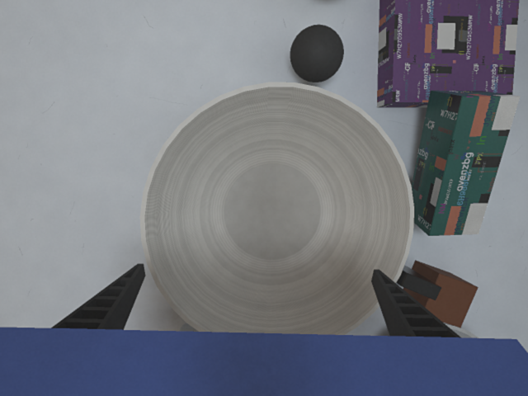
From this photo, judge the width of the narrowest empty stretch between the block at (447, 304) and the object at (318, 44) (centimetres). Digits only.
17.3

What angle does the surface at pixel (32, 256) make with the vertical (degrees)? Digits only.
90

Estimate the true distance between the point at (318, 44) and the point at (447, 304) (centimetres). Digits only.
22.1

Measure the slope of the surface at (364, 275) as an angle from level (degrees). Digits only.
59

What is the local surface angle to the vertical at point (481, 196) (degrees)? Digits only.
74

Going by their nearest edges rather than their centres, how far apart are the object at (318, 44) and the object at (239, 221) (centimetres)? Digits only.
2.4

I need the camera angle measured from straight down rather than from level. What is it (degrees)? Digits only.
9

